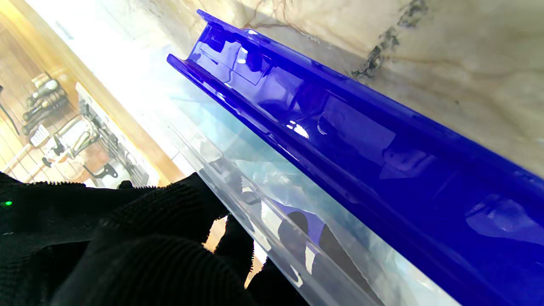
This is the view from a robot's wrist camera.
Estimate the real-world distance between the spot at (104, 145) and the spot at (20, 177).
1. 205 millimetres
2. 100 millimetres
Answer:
1
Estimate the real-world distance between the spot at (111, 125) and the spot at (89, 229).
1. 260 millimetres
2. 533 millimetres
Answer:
2
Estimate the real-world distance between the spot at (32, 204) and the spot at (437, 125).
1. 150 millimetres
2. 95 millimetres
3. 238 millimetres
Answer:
1
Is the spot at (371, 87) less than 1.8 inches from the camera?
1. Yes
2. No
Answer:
2
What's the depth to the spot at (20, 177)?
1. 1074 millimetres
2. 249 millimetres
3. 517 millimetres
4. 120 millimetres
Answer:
3
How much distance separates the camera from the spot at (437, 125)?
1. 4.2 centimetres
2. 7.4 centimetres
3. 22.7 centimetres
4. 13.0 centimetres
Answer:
2
